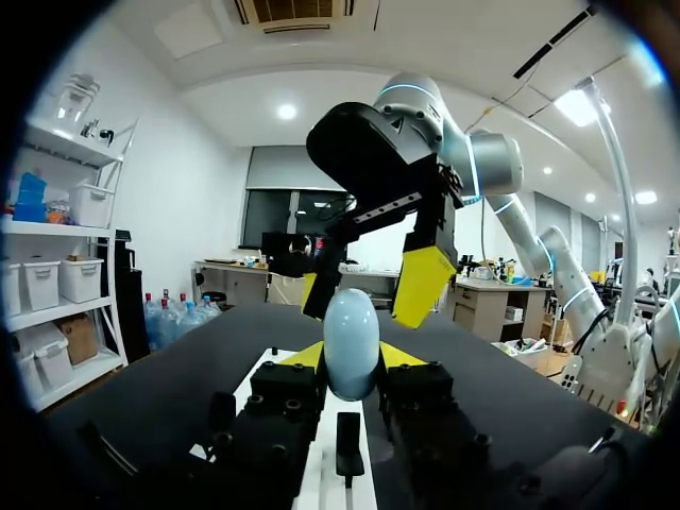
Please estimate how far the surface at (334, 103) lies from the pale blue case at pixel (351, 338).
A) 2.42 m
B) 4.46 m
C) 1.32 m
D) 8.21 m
A) 2.42 m
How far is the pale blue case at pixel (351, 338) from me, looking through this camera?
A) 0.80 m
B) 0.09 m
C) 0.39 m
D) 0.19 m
B) 0.09 m
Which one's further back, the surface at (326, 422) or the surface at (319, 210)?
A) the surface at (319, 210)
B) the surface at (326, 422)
A) the surface at (319, 210)
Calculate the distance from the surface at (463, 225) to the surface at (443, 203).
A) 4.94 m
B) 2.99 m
B) 2.99 m
